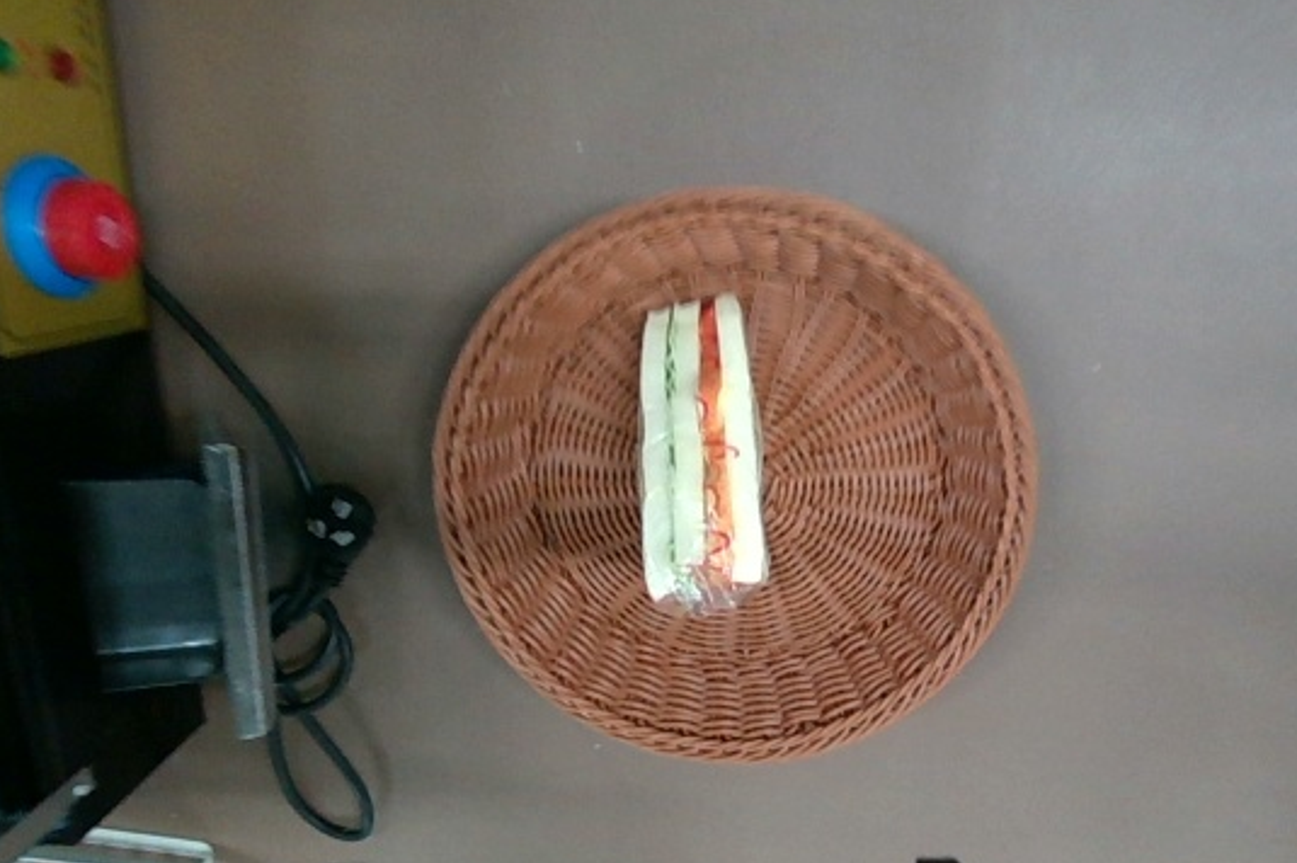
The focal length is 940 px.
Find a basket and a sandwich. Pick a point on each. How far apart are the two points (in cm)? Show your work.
Basket: at (893, 481), depth ≈ 49.7 cm
Sandwich: at (701, 447), depth ≈ 41.2 cm
Difference in the image plane ≈ 9.5 cm
Depth difference = 49.7 − 41.2 = 8.5 cm
Distance = √(difference in the image plane² + depth difference²) = √(9.5² + 8.5²) = 12.7 cm
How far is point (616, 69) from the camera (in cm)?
44.5
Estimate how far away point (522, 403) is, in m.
0.479
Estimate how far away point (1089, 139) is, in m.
0.458
